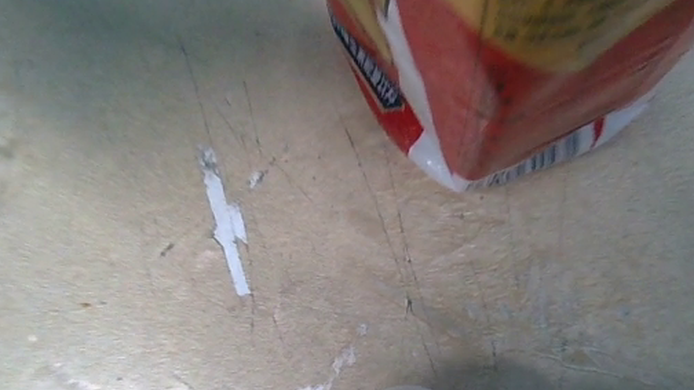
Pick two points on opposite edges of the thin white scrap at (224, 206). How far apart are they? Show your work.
Physical span: about 3.6 cm
Endpoints: (214, 153), (241, 295)
Apparent span = sqrt((241 - 214)^2 + (295 - 153)^2) = 145 px
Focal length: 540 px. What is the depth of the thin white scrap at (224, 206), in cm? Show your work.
Distance = focal length * physical span / apparent span = 540 * 3.6 / 145 = 13.4 cm
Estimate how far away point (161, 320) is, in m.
0.13
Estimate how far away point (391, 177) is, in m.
0.13
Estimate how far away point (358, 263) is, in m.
0.13
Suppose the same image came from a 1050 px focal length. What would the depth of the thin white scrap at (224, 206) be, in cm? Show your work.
Distance = focal length * physical span / apparent span = 1050 * 3.6 / 145 = 26.1 cm
